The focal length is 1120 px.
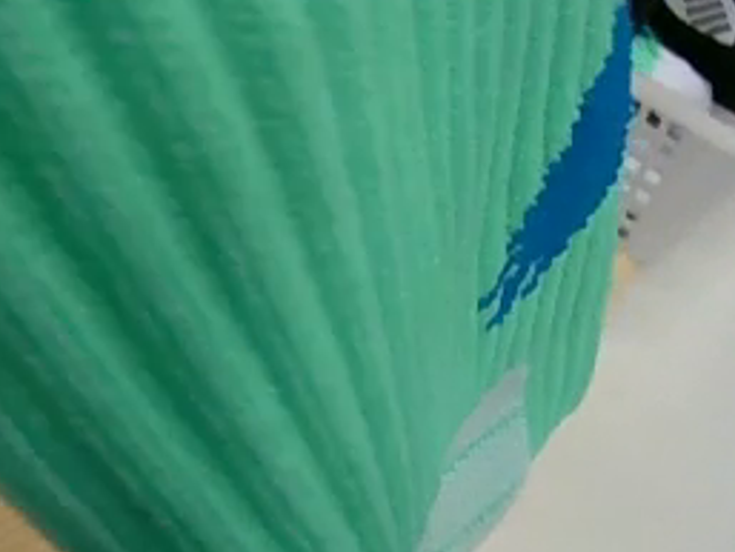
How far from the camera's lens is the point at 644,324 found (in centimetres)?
52.8

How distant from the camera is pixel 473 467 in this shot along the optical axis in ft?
0.46

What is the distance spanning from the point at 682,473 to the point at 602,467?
1.49 inches

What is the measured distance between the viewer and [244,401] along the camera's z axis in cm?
7.0

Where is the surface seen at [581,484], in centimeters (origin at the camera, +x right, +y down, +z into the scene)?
(8.6, 8.4, 44.6)

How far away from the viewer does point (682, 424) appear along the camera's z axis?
486 millimetres

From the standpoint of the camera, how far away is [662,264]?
0.56 m

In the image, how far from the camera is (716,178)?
1.603 feet

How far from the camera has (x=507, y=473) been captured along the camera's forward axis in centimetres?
14.9

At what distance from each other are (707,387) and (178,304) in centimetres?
47.6

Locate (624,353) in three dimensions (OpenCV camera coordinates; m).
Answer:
(0.116, 0.036, 0.509)

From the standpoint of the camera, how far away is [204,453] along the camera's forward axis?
0.07 meters

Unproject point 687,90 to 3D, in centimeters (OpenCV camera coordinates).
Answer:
(16.5, -9.4, 59.6)

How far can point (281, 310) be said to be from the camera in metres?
0.07
